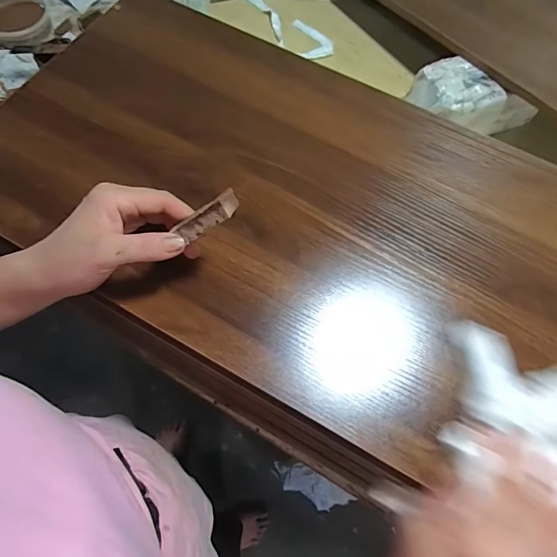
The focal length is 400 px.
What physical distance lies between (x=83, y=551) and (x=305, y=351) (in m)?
0.198

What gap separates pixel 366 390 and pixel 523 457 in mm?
120

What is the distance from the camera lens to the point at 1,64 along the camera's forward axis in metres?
0.719

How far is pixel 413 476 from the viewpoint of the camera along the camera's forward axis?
300 mm

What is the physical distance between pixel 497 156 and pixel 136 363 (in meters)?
1.235

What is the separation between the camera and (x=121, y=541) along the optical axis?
26.3 cm

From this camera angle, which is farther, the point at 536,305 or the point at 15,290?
the point at 536,305

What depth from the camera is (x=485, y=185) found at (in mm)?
418

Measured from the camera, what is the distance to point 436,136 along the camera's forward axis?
43.7 centimetres

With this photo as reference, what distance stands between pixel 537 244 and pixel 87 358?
1.303 metres

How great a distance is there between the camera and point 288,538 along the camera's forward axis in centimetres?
127.3

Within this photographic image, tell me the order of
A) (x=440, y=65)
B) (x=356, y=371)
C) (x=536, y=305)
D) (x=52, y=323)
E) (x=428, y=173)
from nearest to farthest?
(x=356, y=371) < (x=536, y=305) < (x=428, y=173) < (x=440, y=65) < (x=52, y=323)

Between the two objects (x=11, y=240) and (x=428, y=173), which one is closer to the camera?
(x=11, y=240)

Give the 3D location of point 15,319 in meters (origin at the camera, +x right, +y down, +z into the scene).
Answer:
(-0.225, 0.035, 0.340)

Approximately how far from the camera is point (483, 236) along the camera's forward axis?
1.296 ft

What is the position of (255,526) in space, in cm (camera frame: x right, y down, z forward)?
(-6.7, 71.9, 118.5)

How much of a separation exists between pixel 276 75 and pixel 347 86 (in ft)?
0.267

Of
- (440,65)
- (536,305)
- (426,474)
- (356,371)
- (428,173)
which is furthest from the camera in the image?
(440,65)

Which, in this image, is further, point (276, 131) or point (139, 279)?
point (276, 131)

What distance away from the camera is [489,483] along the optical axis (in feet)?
0.964

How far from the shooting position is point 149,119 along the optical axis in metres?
0.422

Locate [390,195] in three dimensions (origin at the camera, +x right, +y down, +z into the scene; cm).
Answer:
(11.2, -8.3, 40.7)

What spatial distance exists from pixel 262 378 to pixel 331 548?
3.844 ft
